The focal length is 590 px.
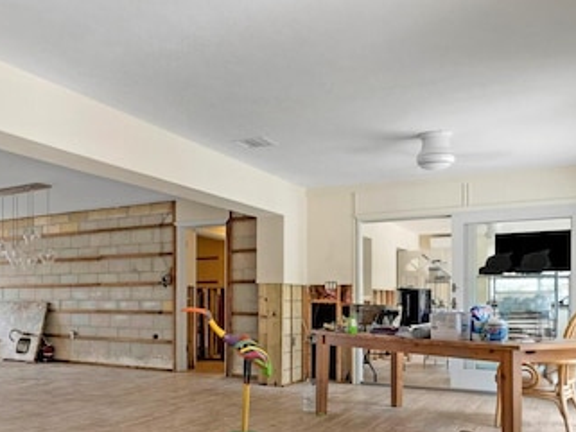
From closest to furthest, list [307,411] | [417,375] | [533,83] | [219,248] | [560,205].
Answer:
[533,83] → [307,411] → [560,205] → [417,375] → [219,248]

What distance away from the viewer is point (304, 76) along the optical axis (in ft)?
14.1

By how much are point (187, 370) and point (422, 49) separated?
635 cm

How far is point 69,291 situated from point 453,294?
6363 millimetres

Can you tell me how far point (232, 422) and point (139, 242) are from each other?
4.96 metres

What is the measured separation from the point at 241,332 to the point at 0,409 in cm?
382

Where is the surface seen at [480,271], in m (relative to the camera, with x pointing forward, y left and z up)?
(7.68, -2.26, -0.72)

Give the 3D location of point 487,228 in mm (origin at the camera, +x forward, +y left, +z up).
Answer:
(7733, -2334, -201)

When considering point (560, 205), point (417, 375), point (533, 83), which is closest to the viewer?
point (533, 83)

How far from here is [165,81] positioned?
425 centimetres

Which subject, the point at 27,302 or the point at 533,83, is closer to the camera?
the point at 533,83

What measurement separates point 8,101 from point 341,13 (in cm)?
212

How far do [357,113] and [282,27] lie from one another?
1737 mm

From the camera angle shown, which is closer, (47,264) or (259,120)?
(259,120)

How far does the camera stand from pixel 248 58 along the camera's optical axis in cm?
395

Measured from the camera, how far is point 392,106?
5044mm

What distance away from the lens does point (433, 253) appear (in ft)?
53.0

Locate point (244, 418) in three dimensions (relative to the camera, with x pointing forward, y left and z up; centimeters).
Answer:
(459, 34, -162)

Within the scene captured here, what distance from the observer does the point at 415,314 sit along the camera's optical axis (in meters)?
7.07

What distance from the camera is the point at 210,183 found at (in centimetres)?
610

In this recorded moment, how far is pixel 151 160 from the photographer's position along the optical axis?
5.19 metres

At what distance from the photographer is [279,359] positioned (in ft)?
25.3

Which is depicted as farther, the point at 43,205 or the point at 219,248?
the point at 219,248
